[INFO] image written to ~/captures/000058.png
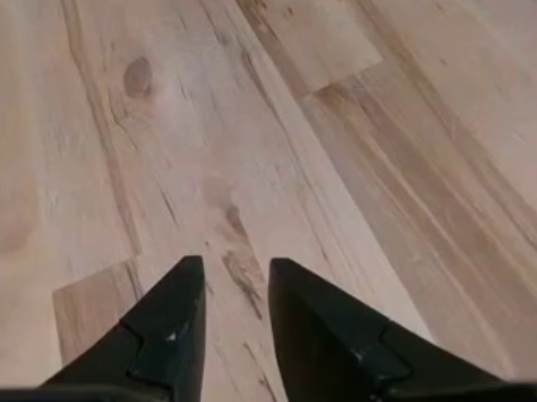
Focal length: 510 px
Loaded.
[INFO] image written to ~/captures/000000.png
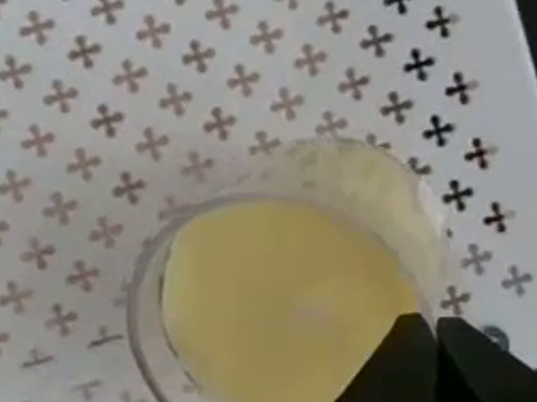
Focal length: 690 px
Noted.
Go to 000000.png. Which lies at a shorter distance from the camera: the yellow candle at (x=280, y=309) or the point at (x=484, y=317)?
I'd say the yellow candle at (x=280, y=309).
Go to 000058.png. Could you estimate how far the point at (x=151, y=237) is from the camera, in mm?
Its depth is about 220 millimeters.
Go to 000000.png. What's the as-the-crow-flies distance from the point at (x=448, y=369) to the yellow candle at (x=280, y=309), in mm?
Just about 41 millimeters.
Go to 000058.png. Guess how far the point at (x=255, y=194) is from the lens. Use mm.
Estimated at 221 millimeters.
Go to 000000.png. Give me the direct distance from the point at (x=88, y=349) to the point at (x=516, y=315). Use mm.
Best guess: 98 millimeters.
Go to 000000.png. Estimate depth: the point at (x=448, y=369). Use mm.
It's about 83 millimeters away.
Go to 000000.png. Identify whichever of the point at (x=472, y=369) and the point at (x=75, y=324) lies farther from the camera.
The point at (x=75, y=324) is the farther one.
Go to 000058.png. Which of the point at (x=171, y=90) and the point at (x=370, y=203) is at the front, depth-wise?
Closer: the point at (x=370, y=203)
